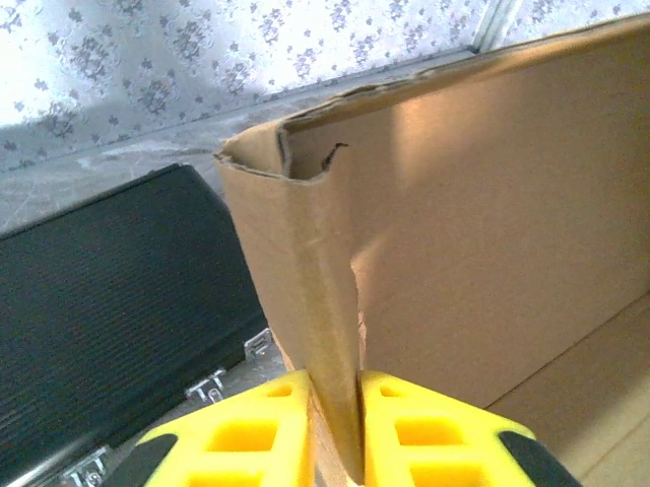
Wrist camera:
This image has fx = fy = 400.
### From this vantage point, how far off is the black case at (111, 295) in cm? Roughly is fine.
32 centimeters

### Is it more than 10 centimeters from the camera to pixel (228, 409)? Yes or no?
No

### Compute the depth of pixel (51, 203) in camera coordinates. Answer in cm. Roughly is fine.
44 centimeters

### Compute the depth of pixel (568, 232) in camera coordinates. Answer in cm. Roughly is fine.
18 centimeters

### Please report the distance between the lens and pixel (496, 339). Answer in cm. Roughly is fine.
18 centimeters

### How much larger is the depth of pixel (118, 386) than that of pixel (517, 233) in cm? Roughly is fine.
11 centimeters

